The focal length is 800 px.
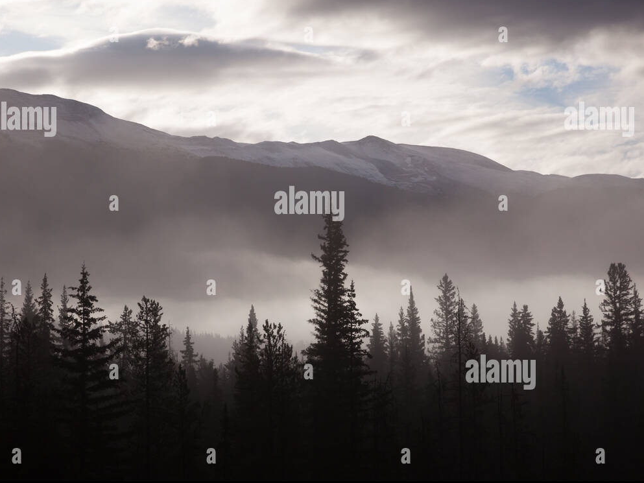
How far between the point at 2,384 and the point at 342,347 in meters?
27.0

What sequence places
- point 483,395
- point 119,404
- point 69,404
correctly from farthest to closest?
point 483,395
point 69,404
point 119,404

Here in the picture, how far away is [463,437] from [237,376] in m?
19.5

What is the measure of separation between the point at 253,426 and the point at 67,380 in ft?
44.5

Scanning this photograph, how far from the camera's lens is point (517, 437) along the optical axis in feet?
240

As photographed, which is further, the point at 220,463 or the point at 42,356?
the point at 42,356

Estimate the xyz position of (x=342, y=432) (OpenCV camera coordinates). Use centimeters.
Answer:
(138, 1316, 5566)

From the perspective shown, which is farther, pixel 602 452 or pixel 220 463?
pixel 602 452

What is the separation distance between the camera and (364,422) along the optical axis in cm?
5655

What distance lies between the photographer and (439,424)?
74343 millimetres

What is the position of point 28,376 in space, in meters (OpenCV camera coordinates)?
(-19.29, 8.89, 52.54)

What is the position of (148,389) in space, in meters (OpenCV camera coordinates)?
(-11.82, 10.13, 54.73)

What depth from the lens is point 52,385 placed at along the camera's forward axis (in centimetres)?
6976

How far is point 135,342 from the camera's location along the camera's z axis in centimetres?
5958

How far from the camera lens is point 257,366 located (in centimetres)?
5837

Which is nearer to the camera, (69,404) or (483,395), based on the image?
(69,404)

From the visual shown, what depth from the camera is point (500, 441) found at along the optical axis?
244 feet

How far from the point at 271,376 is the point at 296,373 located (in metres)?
2.20

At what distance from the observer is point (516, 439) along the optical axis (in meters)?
69.6

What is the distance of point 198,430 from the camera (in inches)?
2384

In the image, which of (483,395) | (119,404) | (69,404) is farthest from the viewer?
(483,395)

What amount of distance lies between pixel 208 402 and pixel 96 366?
31.9m

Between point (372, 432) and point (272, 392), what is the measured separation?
44.8 feet
